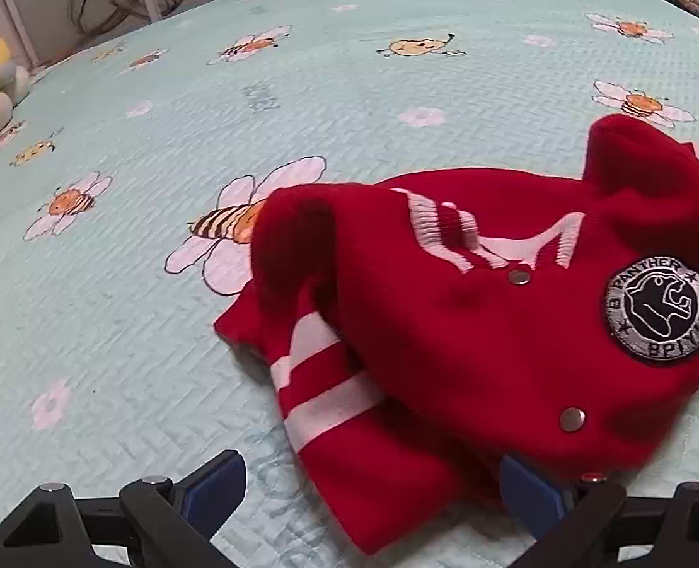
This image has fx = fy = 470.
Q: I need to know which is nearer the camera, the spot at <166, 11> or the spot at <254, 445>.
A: spot at <254, 445>
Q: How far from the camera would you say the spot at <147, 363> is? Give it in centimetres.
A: 35.8
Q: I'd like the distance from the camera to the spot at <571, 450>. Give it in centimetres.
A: 19.2
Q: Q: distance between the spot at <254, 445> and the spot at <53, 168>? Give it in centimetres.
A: 66.0
